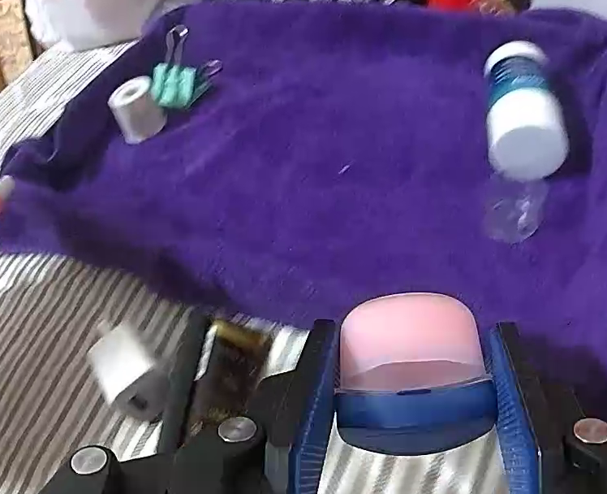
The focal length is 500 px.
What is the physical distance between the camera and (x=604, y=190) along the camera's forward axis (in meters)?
0.175

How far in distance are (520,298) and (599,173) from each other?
67 mm

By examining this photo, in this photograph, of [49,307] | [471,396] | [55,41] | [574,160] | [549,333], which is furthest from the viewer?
[55,41]

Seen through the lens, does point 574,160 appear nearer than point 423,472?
No

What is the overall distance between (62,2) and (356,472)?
0.452 m

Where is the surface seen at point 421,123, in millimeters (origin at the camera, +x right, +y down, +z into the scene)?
(63, -67, 260)

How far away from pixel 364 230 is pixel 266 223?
0.160ft

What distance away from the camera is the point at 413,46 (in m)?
0.291

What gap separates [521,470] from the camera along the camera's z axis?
0.235 ft

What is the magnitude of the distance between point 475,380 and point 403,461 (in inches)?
3.13

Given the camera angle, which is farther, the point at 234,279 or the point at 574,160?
the point at 574,160

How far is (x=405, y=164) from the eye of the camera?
24.4 centimetres

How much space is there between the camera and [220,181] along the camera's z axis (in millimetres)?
269

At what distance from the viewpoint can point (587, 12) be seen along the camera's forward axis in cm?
23.2

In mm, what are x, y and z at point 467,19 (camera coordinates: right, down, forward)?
(94, -137, 267)

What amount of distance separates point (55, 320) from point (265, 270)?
0.460ft

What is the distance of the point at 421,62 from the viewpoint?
29.1 centimetres

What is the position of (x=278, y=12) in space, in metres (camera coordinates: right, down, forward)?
(-0.023, -0.164, 0.328)

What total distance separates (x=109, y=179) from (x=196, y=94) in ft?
0.270

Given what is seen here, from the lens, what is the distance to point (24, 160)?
279 mm

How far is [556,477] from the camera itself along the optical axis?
0.211ft

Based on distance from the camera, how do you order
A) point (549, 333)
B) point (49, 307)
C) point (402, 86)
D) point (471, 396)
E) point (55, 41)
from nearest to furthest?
point (471, 396), point (549, 333), point (49, 307), point (402, 86), point (55, 41)

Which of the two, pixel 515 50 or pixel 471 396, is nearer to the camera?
pixel 471 396
